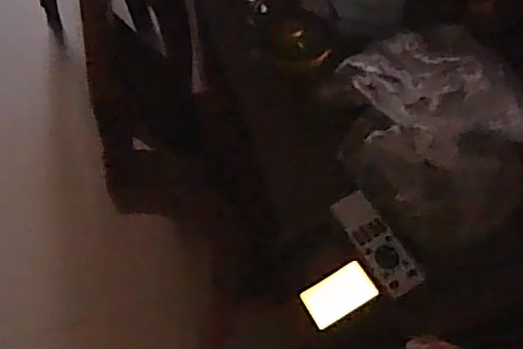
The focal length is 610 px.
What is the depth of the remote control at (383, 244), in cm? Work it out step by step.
Edge pixels: (342, 198), (410, 290)
Actual size across the line of sight ≈ 12.5 cm
Size in pixels = √((410 - 342)² + (290 - 198)²) = 114 px
Distance from the camera = focal length · actual size / size in pixels = 610 · 12.5 / 114 = 66.9 cm
